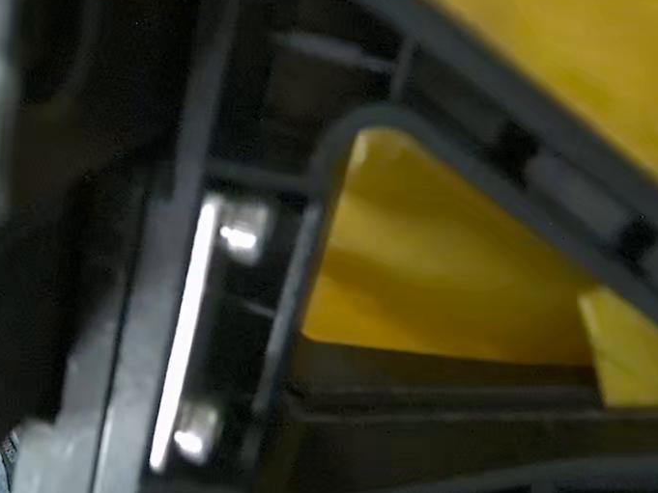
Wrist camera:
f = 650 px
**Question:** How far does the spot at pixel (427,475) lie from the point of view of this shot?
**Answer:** 2.8 in

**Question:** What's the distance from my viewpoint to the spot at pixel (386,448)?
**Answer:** 2.9 in

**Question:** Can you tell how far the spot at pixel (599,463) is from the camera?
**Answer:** 2.8 in

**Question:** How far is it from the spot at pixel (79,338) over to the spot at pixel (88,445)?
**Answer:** 0.4 in

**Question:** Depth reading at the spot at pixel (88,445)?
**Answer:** 2.3 in

